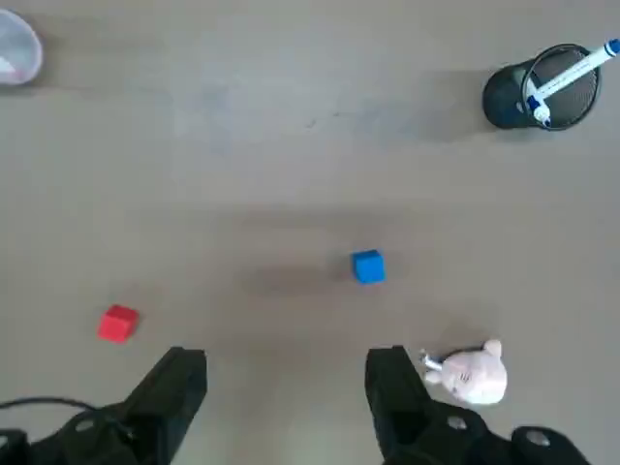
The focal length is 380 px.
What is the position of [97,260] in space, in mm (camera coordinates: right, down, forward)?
(-296, 32, 510)

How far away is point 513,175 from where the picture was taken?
52.6cm

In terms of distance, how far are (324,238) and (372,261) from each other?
74 mm

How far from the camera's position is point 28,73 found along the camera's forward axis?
1.452 ft

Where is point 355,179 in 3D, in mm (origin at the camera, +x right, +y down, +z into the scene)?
(57, -77, 510)

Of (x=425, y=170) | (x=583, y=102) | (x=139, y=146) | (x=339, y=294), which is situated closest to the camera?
(x=583, y=102)

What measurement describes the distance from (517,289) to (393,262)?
0.202 metres

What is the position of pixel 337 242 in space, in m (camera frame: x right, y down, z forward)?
(0.035, 0.009, 0.529)

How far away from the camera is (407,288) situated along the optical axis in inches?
21.81

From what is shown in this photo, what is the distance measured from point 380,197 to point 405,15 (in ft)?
0.755

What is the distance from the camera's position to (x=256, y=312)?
545 millimetres

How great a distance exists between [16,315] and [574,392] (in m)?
0.873

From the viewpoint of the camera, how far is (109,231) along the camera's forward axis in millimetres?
503

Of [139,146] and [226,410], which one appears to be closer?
[139,146]

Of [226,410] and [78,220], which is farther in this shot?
[226,410]

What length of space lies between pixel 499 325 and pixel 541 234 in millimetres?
153

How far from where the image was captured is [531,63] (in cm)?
41.8

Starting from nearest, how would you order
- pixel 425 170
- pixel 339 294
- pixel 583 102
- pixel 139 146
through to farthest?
pixel 583 102 < pixel 139 146 < pixel 425 170 < pixel 339 294

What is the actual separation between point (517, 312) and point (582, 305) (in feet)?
0.351

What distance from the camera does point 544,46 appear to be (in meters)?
0.489

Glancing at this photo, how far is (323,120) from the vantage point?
0.489m

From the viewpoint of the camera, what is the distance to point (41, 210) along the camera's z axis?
490 mm
